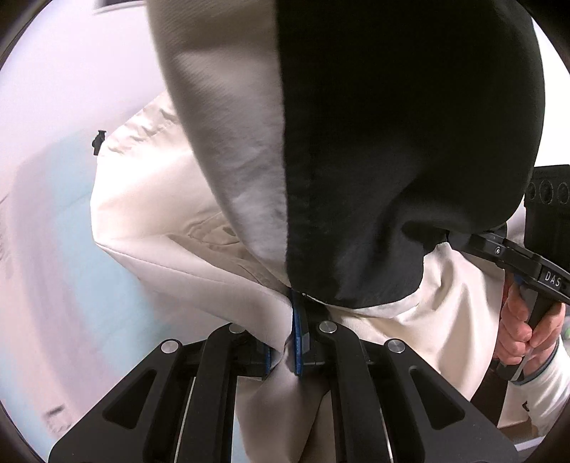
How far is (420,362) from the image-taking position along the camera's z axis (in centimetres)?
6.1

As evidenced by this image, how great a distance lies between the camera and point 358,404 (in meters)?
0.049

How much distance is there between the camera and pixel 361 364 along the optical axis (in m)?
0.065

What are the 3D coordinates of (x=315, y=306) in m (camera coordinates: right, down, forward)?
(0.016, 0.032, 0.103)

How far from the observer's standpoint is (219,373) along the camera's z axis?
0.062 m

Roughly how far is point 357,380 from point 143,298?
1.083ft

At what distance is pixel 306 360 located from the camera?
2.94 inches

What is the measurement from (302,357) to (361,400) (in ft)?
0.101

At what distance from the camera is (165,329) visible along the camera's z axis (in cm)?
26.5

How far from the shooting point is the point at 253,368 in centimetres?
7.6

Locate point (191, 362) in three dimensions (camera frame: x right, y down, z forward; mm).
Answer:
(-35, 48, 71)

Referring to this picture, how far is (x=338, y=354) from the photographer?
0.071m

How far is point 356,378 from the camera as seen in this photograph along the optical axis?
0.059 metres

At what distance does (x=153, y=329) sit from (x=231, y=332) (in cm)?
26.0

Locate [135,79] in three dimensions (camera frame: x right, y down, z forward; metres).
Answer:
(-0.479, -0.522, 0.452)

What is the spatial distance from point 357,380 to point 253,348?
4.4 cm
